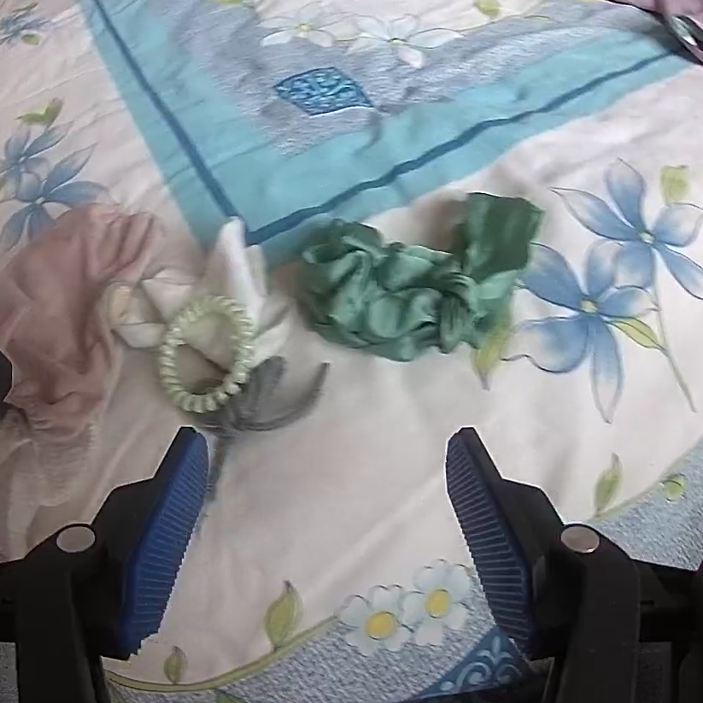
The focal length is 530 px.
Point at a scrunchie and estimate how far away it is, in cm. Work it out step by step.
Position in the image: (412, 285)
Edge pixels: (298, 297), (527, 265)
Size in pixels = √((527 − 298)² + (297 − 265)²) = 231 px
True size ≈ 12.7 cm
Distance = focal length × true size / size in pixels = 530 × 12.7 / 231 = 29.1 cm
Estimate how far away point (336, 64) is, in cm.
47.5
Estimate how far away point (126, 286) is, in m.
0.301
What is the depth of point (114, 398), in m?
0.284
